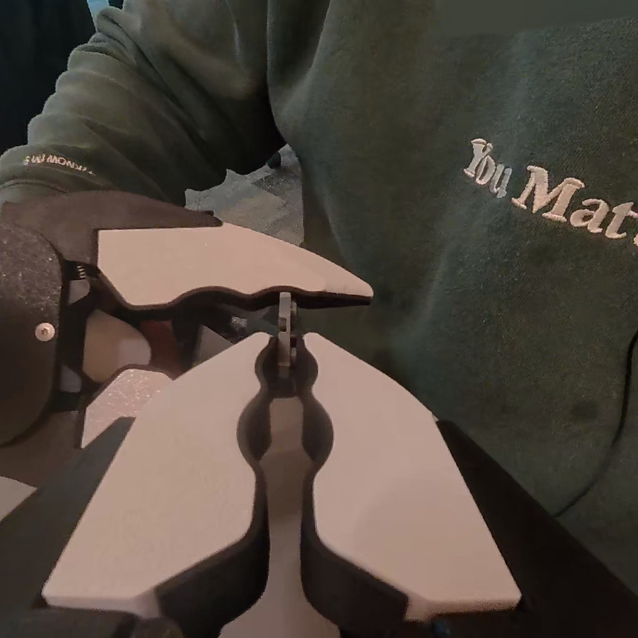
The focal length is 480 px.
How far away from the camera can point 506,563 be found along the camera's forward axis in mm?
66

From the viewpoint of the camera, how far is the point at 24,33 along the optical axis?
0.840m

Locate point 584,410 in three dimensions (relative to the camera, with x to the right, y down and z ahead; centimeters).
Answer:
(11.7, 4.4, 21.9)

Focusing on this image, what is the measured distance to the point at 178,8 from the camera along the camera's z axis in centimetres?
33.4

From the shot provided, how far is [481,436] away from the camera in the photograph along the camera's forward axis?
246 millimetres

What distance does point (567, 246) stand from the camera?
213mm

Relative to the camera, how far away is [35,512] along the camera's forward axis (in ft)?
0.224

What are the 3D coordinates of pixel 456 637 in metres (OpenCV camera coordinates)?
(0.017, 0.040, 0.056)

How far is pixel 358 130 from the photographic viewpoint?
0.894 ft

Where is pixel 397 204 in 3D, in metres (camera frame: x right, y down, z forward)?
(0.039, -0.056, 0.264)

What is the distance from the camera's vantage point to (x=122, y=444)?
3.28 inches

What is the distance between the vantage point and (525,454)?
0.771 feet
